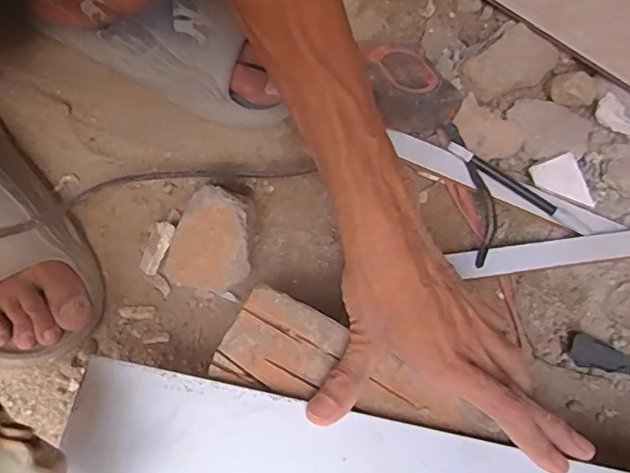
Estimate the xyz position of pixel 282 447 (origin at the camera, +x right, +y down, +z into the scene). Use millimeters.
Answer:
(-21, 136, 336)

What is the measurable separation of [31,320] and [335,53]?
0.310 meters

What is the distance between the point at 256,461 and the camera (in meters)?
0.333

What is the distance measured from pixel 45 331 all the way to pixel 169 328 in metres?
0.098

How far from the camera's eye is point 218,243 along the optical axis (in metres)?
0.415

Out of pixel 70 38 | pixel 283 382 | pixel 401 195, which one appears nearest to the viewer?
pixel 401 195

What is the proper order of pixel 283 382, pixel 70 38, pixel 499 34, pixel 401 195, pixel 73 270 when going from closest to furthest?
pixel 401 195, pixel 283 382, pixel 73 270, pixel 70 38, pixel 499 34

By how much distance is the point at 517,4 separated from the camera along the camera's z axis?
1.736ft

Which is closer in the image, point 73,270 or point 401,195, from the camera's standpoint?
point 401,195

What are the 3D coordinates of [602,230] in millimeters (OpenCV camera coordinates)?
(257, -6, 478)

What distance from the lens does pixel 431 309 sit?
0.326 m

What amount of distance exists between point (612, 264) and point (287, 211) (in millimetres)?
297

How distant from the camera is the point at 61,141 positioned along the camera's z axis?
18.56 inches

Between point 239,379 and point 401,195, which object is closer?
point 401,195

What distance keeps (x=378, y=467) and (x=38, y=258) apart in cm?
29.6

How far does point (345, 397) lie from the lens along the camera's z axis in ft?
1.101

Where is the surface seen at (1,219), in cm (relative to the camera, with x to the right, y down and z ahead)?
(-23.7, -1.2, 38.4)

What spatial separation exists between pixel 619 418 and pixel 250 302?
31.9 cm

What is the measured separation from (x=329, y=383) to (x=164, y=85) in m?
0.313

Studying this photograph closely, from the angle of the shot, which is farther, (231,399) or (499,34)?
(499,34)

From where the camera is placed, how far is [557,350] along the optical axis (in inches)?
18.08

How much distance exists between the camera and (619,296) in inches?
18.84

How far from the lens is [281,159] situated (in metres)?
0.499
